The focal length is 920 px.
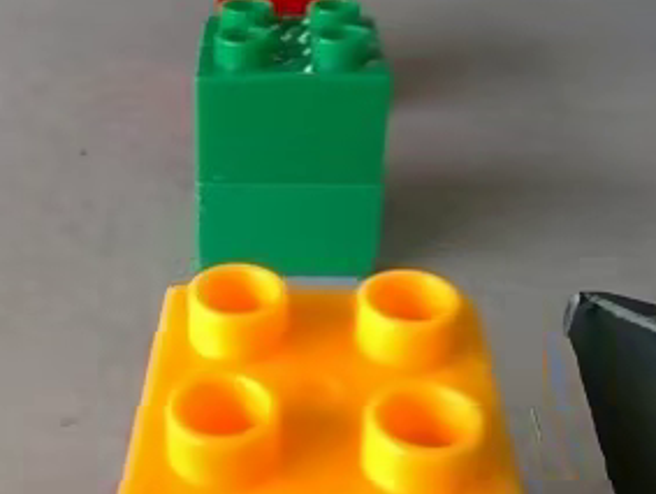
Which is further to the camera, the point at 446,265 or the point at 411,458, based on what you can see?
the point at 446,265

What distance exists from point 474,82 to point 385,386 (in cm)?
17.3

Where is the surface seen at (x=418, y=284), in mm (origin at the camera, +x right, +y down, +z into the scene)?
(8, 4, 91)

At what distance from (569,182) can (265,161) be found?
2.72 inches

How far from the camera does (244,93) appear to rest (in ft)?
0.508

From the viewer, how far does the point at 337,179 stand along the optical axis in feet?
0.533

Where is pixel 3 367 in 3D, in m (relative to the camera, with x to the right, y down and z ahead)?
(-0.050, 0.019, 0.135)

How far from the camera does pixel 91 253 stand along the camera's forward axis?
16.6 centimetres

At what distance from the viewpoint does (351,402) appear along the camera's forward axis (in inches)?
3.23

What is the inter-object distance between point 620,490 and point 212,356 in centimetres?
4.3

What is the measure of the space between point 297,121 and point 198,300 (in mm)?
83

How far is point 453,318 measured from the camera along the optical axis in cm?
8.6

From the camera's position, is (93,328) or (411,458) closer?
(411,458)

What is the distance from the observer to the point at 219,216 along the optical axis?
0.539 feet

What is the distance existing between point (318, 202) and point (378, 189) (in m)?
0.011

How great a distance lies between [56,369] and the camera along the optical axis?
13.6 centimetres

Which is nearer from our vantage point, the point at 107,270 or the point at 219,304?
the point at 219,304

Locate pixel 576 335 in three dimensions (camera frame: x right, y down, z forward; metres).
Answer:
(0.026, 0.010, 0.104)

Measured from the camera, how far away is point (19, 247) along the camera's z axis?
16.6 cm

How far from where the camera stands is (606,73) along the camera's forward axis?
0.818 feet
